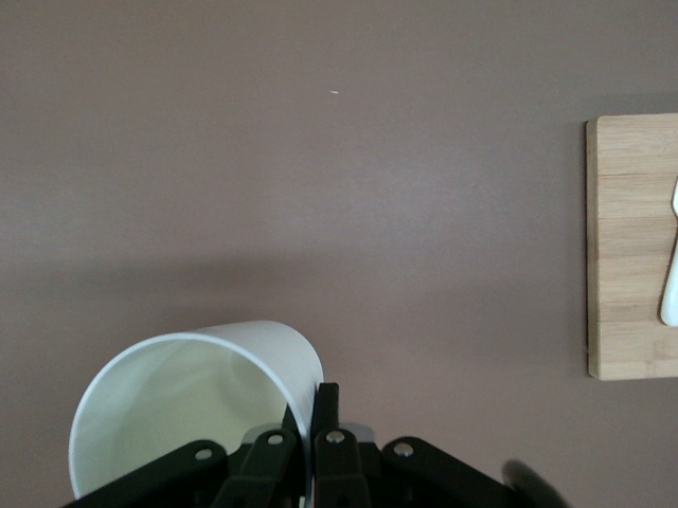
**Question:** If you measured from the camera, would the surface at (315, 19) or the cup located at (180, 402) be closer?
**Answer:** The cup located at (180, 402)

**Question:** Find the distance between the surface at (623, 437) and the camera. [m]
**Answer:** About 0.384 meters

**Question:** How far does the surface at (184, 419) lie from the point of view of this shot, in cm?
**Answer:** About 17.5 centimeters

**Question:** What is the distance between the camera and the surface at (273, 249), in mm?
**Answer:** About 359 millimeters

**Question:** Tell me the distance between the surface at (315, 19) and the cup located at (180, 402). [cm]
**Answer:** About 32.1 centimeters

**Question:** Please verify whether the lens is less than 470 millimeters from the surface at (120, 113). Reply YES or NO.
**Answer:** YES

